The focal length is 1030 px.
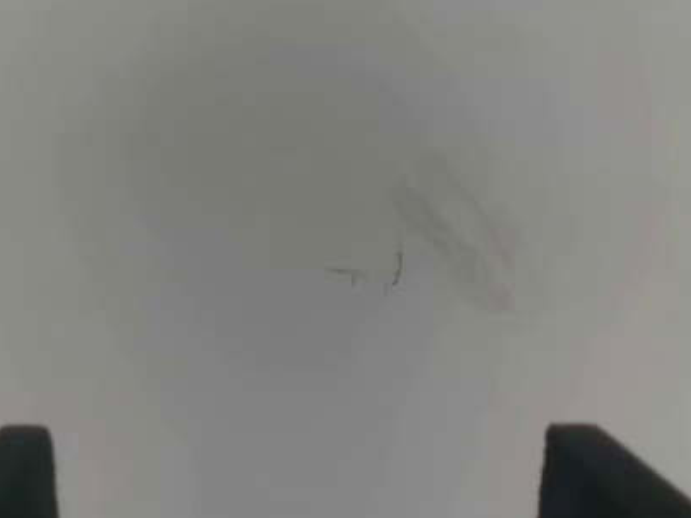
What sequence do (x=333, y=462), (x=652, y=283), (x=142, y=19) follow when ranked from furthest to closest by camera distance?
(x=142, y=19)
(x=652, y=283)
(x=333, y=462)

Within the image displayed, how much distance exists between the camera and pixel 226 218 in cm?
40.9

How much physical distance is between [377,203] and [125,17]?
150 mm

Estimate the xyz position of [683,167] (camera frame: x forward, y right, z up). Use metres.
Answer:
(0.430, 0.135, 0.037)

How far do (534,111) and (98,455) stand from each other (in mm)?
226

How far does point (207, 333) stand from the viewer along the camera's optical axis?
0.384 meters

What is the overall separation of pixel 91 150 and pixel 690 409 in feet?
0.815

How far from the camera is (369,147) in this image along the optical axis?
0.430 meters

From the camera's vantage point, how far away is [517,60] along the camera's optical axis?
1.497 feet

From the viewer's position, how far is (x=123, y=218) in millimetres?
407

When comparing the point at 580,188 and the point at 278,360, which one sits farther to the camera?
the point at 580,188

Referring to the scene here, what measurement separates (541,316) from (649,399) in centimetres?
4.6

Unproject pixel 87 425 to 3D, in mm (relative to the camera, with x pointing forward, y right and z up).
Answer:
(364, -90, -58)

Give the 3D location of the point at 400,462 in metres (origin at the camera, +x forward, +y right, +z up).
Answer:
(0.363, 0.018, -0.069)

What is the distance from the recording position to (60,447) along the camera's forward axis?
0.358 meters

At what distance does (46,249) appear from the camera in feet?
1.307

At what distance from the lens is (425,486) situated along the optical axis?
0.359 m

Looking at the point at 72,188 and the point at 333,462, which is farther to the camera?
the point at 72,188

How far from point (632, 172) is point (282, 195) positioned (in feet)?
0.462

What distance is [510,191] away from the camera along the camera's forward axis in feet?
1.381

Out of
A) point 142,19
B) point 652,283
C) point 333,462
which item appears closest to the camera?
point 333,462

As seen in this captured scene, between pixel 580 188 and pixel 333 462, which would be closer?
pixel 333 462

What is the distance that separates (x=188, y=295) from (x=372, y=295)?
0.070 meters
